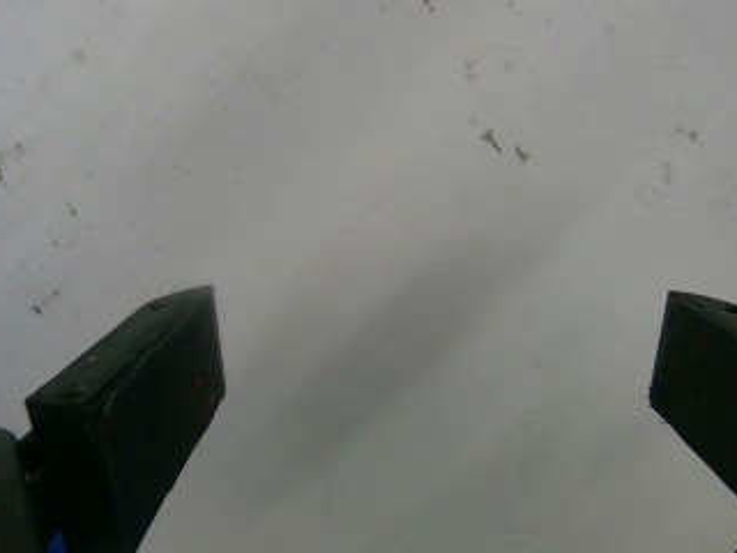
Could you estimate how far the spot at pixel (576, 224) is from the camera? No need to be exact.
Approximately 17 cm.
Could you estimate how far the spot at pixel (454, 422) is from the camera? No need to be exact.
Approximately 18 cm.
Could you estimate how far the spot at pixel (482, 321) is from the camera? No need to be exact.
Approximately 17 cm.
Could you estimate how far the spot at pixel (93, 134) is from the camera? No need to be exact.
Approximately 15 cm.
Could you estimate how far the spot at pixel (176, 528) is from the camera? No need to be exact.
Approximately 18 cm.
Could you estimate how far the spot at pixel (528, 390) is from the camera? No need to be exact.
Approximately 18 cm.
